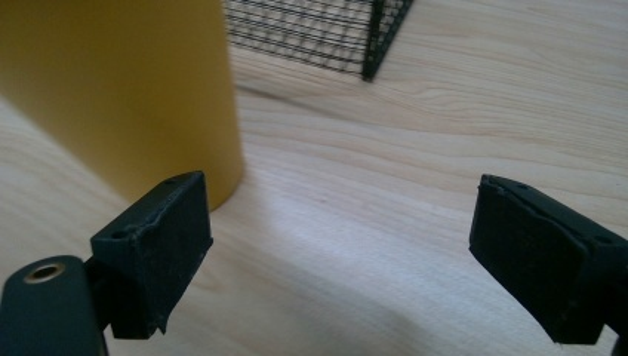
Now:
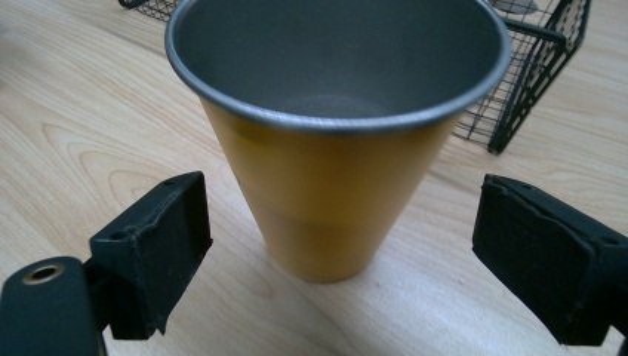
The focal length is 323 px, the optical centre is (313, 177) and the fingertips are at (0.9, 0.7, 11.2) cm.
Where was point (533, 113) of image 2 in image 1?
[408, 41]
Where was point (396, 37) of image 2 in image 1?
out of view
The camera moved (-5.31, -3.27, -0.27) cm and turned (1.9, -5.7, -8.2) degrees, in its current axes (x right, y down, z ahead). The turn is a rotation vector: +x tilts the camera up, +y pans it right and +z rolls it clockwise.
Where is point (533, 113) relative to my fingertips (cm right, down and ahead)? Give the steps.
Match in image 1: (408, 41)
Lens distortion: small
With the camera's turn undone = (408, 41) rotated by (-1.9, 5.7, 8.2) degrees = (461, 66)
Disparity in x = 461 - 533 = -72 px
Pixels from centre = 461 - 313 = 148 px
Depth = (focal length * move right - pixels from centre * move ahead) / disparity = (323 * (-5.31) - 148 * (-0.27)) / (-72) = (-1715.13 - (-39.96)) / (-72) = -1675.17 / (-72) = 23.3 cm
Right of the camera: about 16.1 cm
Down from the camera: about -4.7 cm
Offset = (right, down, depth) - fingertips = (16.1, -4.7, 23.3) - (0.9, 0.7, 11.2) = (15.2, -5.4, 12.1) cm
Between the fingers? no
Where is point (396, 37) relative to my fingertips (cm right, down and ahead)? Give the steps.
Match in image 1: out of view, so can't triangulate
Estimated depth: about 11.3 cm
Right of the camera = (x - centre x) * depth / focal length = (396 - 313) * 11.3 / 323 = 2.9 cm
Down from the camera = (y - centre y) * depth / focal length = (37 - 177) * 11.3 / 323 = -4.9 cm
Offset = (right, down, depth) - fingertips = (2.9, -4.9, 11.3) - (0.9, 0.7, 11.2) = (2.0, -5.6, 0.1) cm
Between the fingers? no
